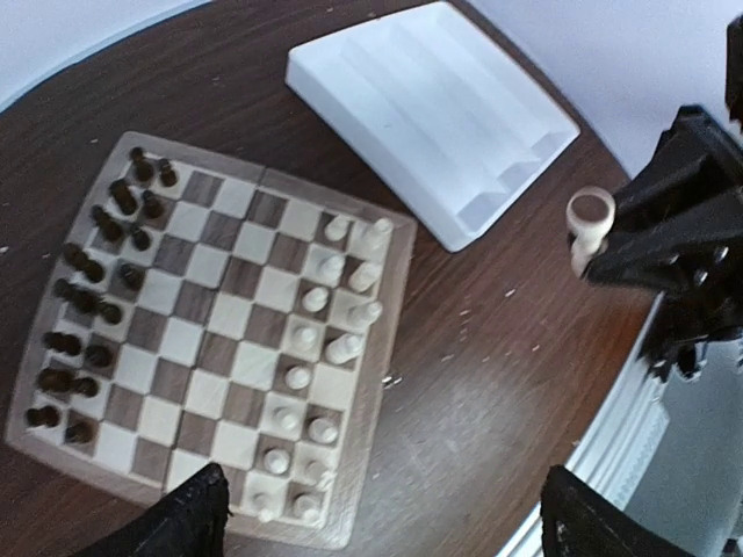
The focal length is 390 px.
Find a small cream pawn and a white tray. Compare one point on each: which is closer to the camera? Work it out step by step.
Small cream pawn: pixel (344, 348), depth ≈ 29.5 cm
White tray: pixel (455, 127), depth ≈ 42.7 cm
Compare the depths: 29.5 < 42.7
Answer: small cream pawn
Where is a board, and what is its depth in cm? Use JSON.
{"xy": [192, 389], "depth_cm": 25.4}
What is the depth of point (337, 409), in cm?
28.5
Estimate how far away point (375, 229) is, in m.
0.333
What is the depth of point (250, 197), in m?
0.305
